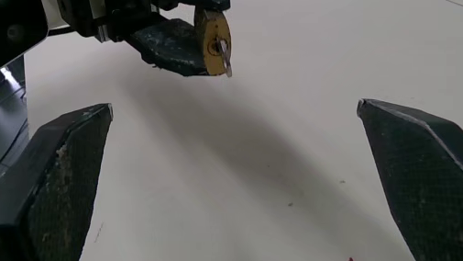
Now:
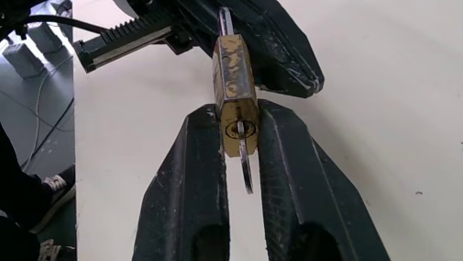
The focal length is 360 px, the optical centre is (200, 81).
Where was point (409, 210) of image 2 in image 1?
[338, 194]
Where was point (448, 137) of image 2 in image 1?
hidden
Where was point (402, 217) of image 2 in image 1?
[333, 200]
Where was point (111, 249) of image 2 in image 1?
hidden
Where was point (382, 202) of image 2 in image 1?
[316, 189]
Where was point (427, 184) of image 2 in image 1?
[351, 171]
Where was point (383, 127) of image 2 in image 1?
[315, 127]
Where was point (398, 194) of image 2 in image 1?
[329, 181]
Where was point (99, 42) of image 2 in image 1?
moved
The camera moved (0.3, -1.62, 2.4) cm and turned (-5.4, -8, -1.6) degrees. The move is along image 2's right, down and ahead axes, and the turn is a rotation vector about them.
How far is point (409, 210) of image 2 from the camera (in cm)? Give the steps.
In image 1: (338, 194)
Lens distortion: small
Corrected for the turn = (338, 194) rotated by (5.4, 8, 1.6) degrees = (392, 168)
Shift in y = 168 - 210 = -42 px
Pixels from centre = 168 - 81 = 87 px
Depth = (focal length * move down - pixels from centre * move ahead) / shift = (360 * (-1.62) - 87 * 2.4) / (-42) = (-583.2 - 208.8) / (-42) = -792 / (-42) = 18.9 cm
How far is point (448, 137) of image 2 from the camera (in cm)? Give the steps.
In image 1: hidden, so can't triangulate
Depth by eye: about 20.4 cm
